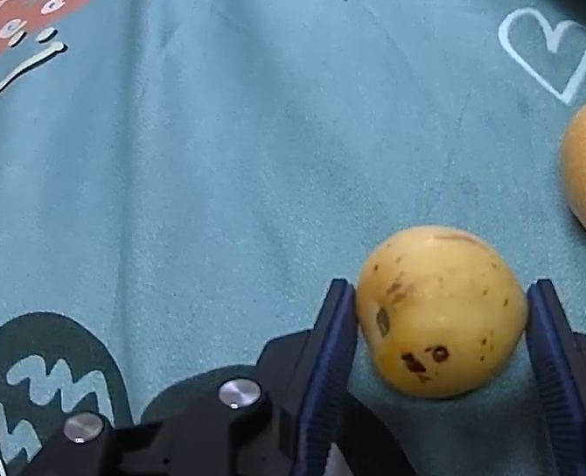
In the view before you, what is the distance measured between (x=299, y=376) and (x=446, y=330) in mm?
31

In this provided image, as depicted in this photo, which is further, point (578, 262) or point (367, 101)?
point (367, 101)

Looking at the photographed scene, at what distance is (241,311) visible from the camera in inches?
5.88

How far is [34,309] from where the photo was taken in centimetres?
16.6

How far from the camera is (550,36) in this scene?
17.5 cm

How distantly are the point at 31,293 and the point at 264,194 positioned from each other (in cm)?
9.0

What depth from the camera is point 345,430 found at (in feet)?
0.407

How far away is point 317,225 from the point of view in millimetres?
159

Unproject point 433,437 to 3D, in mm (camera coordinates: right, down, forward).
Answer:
(30, 48, 118)

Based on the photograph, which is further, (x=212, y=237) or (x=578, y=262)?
(x=212, y=237)

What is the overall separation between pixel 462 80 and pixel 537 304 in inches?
4.07

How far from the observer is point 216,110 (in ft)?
0.647

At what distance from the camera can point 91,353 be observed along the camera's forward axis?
15.2 cm

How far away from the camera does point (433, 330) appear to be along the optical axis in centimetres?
10.2

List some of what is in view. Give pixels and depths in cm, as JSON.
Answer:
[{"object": "yellow speckled fruit", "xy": [442, 312], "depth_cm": 10.2}, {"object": "blue tablecloth", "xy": [230, 92], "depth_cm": 20.2}]

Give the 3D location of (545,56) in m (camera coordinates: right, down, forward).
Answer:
(0.091, -0.066, 0.172)

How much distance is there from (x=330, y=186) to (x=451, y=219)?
0.129ft

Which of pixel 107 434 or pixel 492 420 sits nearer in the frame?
pixel 107 434
